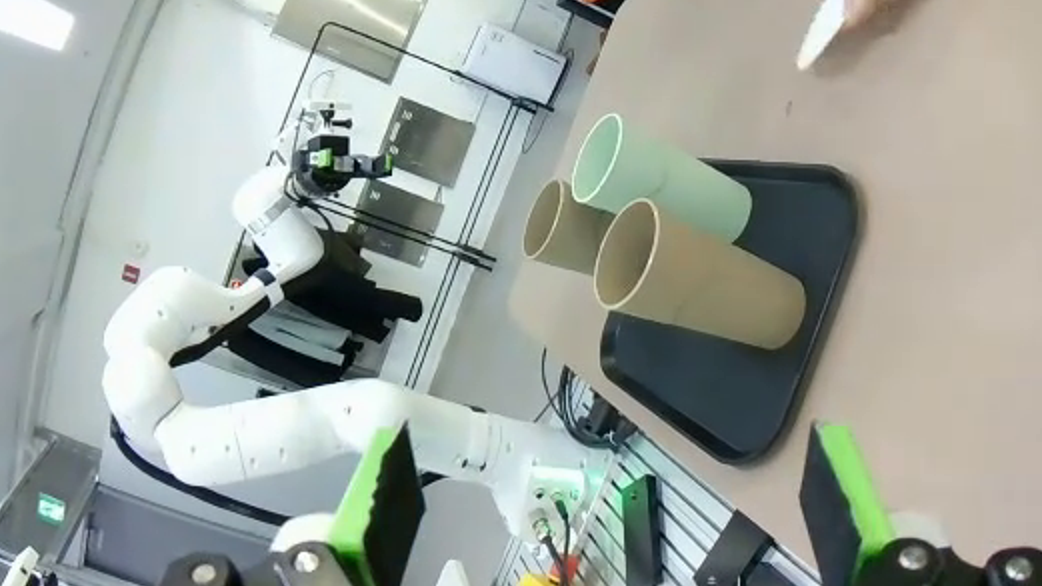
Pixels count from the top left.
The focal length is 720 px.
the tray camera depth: 61.4 cm
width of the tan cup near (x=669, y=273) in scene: 7.2 cm
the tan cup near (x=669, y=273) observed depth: 49.9 cm
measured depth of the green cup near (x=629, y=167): 61.2 cm
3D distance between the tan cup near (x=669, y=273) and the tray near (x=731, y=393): 17.7 cm
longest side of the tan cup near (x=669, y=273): 17.0 cm
